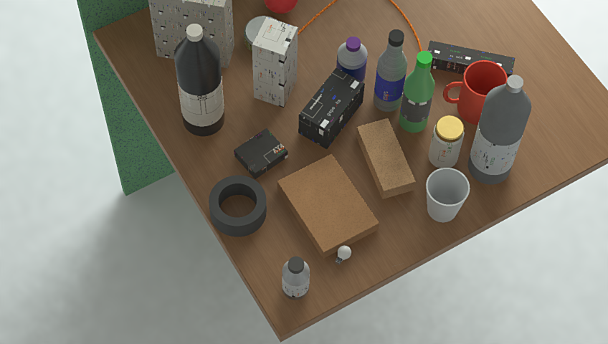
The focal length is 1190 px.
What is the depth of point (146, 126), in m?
3.04
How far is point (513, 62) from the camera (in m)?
2.52
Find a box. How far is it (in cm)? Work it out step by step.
Position in the image: (328, 206)
Opposite edges: (303, 168), (352, 242)
Apparent span = sqrt((352 - 303)^2 + (242 - 168)^2) = 89 px
Real span: about 18.6 cm
Distance = focal length * real span / apparent span = 1190 * 18.6 / 89 = 248.7 cm
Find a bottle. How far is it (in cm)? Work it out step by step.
Position in the image: (391, 74)
Opposite edges: (377, 68), (405, 72)
Apparent span = sqrt((405 - 377)^2 + (72 - 68)^2) = 28 px
Real span: about 5.7 cm
Distance = focal length * real span / apparent span = 1190 * 5.7 / 28 = 242.2 cm
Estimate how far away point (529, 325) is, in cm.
309.9
